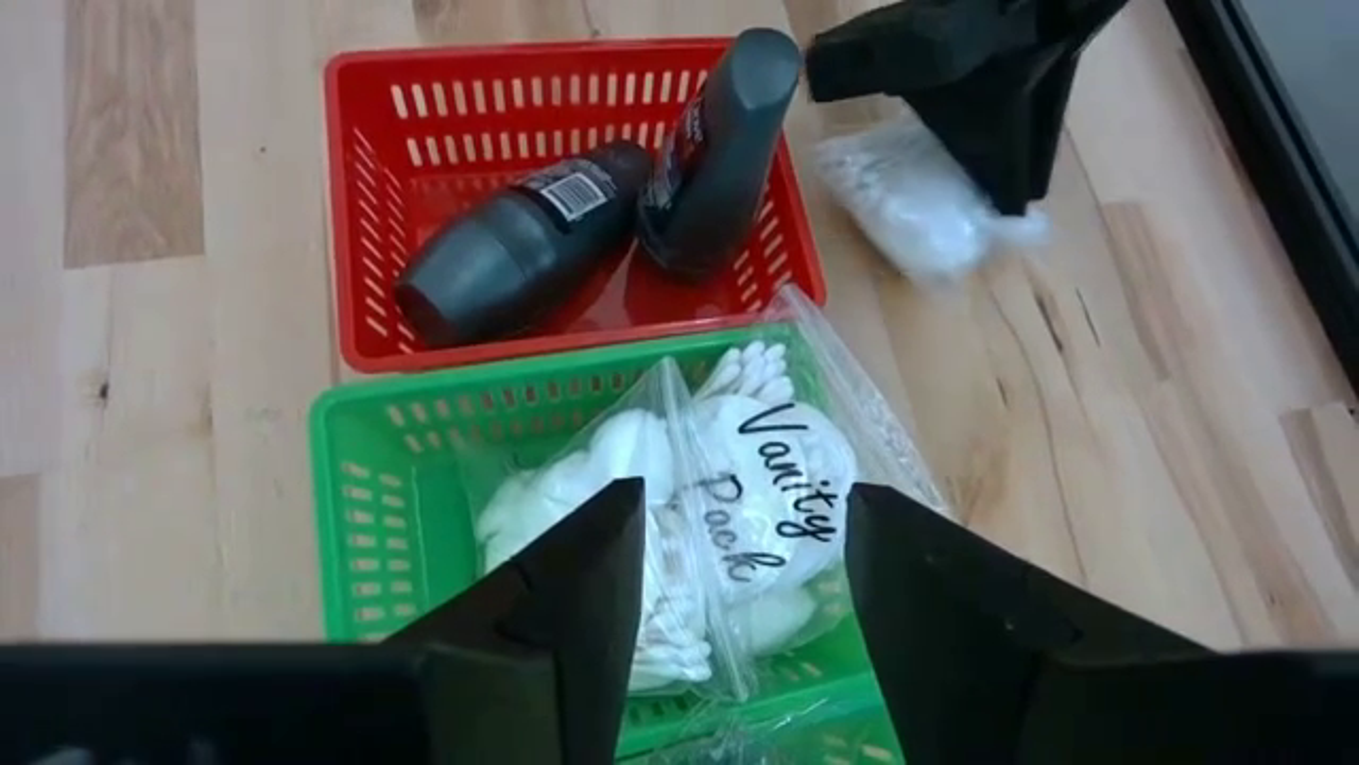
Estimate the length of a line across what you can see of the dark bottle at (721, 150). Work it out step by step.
Real size ≈ 3.2 cm
Endpoints: (676, 129), (767, 171)
Size in pixels = √((767 − 676)² + (171 − 129)²) = 100 px
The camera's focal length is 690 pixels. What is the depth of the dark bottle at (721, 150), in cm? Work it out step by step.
Distance from the camera = focal length × real size / size in pixels = 690 × 3.2 / 100 = 22.1 cm
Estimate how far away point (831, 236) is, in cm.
30.6
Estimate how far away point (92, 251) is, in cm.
25.3
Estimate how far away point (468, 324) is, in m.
0.228
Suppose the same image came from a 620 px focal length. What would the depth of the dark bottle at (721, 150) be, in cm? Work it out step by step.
Distance from the camera = focal length × real size / size in pixels = 620 × 3.2 / 100 = 19.8 cm
